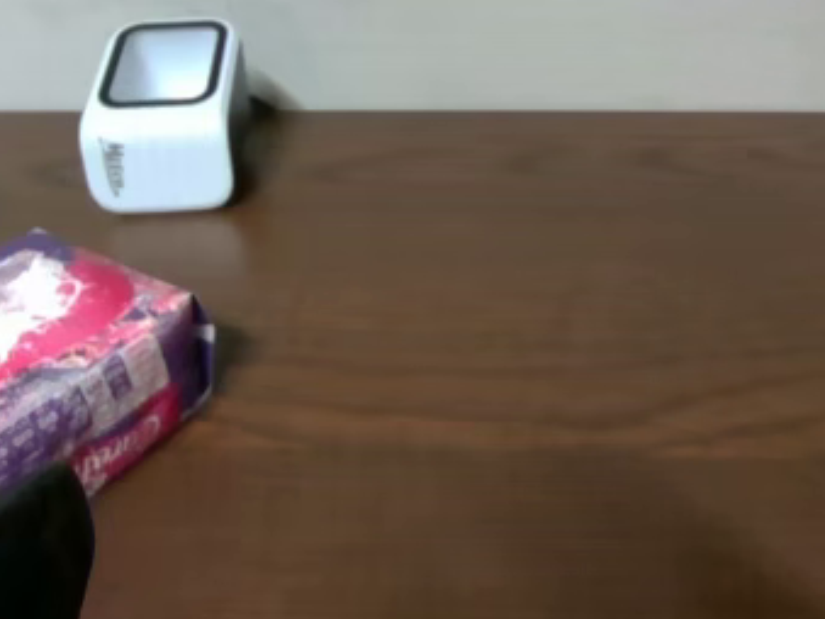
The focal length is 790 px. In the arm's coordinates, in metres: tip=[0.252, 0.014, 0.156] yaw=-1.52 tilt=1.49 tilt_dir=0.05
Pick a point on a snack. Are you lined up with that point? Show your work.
Snack: pixel (27, 366)
Spot straight below the gripper: below the image
Offset right in the image ≈ -0.160 m
Offset up in the image ≈ 0.155 m
Image right, in the arm's axes = (cos(yaw), sin(yaw)) = (cos(-1.52), sin(-1.52)) = (0.051, -0.999)
Image up, in the arm's axes = (-sin(yaw), cos(yaw)) = (0.999, 0.051)
Move = offset right * image right + offset up * image up = -0.160 * (0.051, -0.999) + 0.155 * (0.999, 0.051) = (0.147, 0.168) m
New position = tip + move = (0.252, 0.014) + (0.147, 0.168) = (0.399, 0.182) m
Length of the move = sqrt(0.147^2 + 0.168^2) = 0.223 m
Lined up (within 0.02 m)? 0.223 >= 0.02, so no
